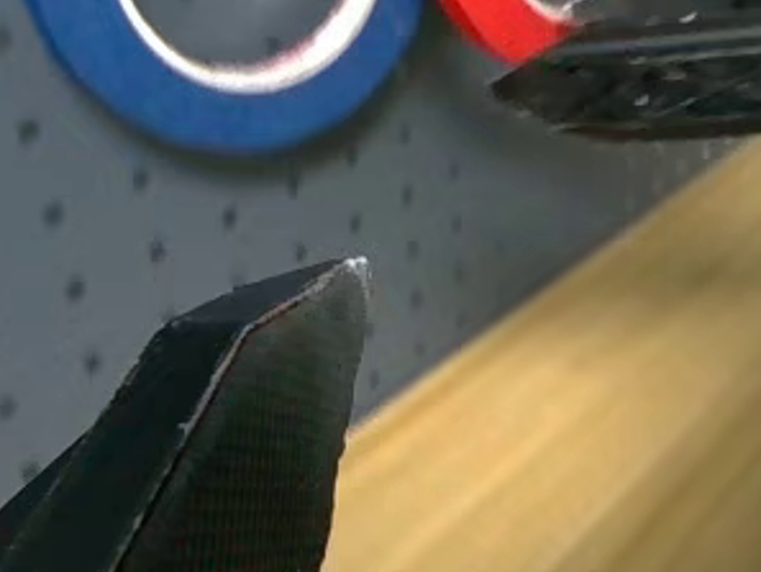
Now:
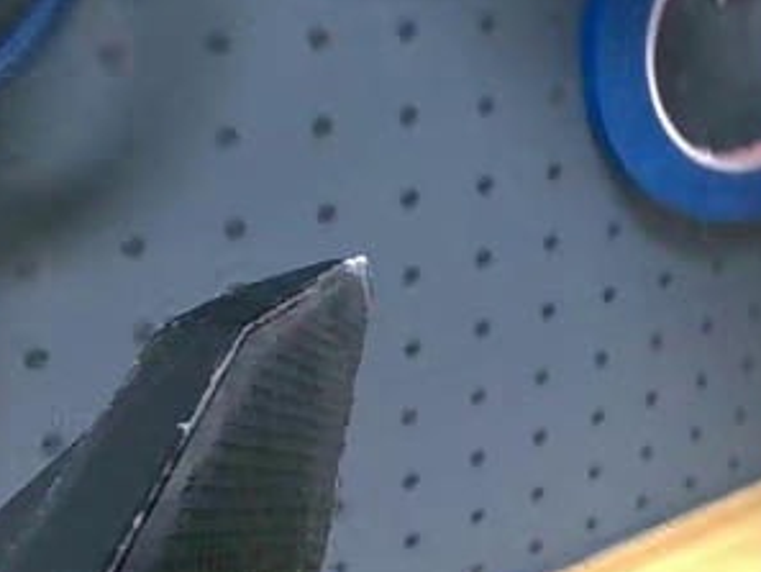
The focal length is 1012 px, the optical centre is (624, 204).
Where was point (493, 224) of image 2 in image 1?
out of view
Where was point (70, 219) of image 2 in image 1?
out of view
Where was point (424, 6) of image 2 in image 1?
out of view
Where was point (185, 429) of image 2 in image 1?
on the gripper
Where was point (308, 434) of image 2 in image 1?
on the gripper
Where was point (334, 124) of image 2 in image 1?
out of view
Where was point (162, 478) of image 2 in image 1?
on the gripper
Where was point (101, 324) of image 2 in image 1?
out of view
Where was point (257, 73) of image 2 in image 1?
out of view
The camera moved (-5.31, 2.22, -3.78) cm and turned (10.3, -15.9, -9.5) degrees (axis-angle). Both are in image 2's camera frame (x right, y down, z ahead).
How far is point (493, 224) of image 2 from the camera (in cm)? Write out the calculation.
Same point in image 1: out of view, so can't triangulate
Depth ≈ 32.2 cm
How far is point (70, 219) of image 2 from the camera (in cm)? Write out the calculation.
Same point in image 1: out of view, so can't triangulate
Depth ≈ 24.6 cm
